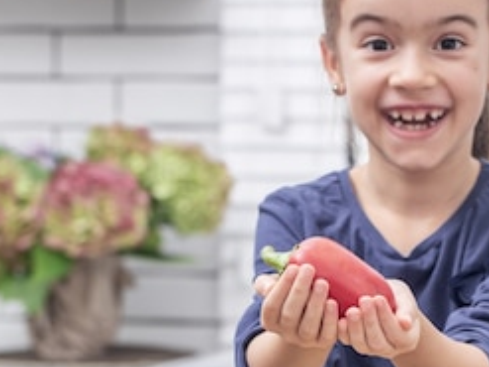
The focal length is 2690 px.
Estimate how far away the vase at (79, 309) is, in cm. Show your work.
Endpoints: (123, 259), (37, 356)
Actual size ≈ 15.6 cm
Size in pixels = sqrt((123 - 37)^2 + (356 - 259)^2) = 130 px
Distance = focal length * actual size / size in pixels = 2690 * 15.6 / 130 = 322.8 cm
